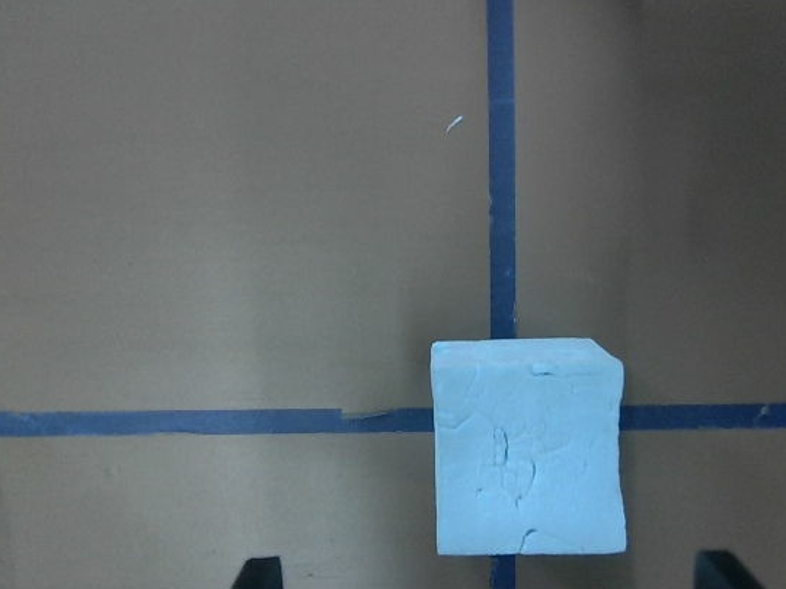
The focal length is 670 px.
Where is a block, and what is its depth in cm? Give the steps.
Location: (526, 407)
Edge pixels: (435, 448), (617, 445)
Size in pixels = sqrt((617 - 435)^2 + (448 - 445)^2) = 182 px
True size ≈ 5.5 cm
Depth = focal length * true size / size in pixels = 670 * 5.5 / 182 = 20.2 cm
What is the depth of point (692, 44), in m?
0.249
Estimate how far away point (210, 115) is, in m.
0.257
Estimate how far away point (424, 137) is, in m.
0.256
